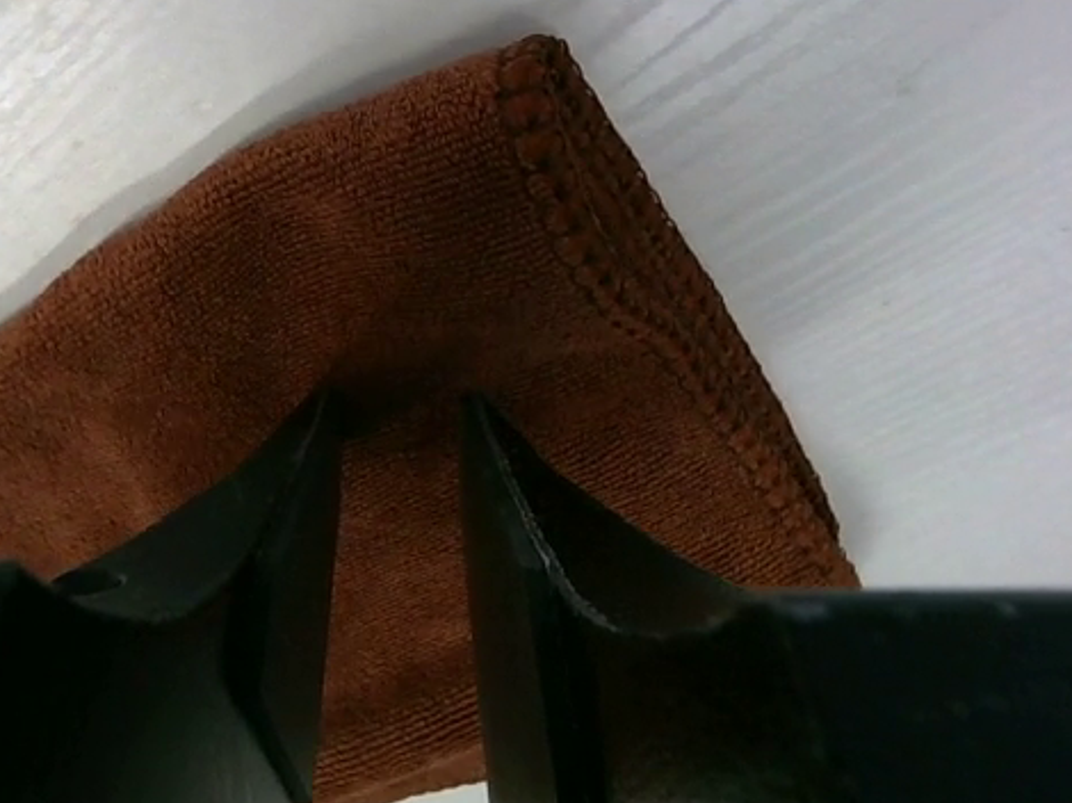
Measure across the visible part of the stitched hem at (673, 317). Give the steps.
Real span ≈ 1.4 cm
Edges: (635, 342), (716, 291)
Span in pixels = √((716 - 635)² + (342 - 291)²) = 96 px
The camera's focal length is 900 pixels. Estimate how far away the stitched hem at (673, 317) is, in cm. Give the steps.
Depth = focal length · real span / span in pixels = 900 · 1.4 / 96 = 13.1 cm
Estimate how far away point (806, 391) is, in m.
0.145
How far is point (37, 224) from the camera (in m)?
0.138
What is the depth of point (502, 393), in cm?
14.5
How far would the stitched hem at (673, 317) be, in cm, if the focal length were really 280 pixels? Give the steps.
Depth = focal length · real span / span in pixels = 280 · 1.4 / 96 = 4.1 cm
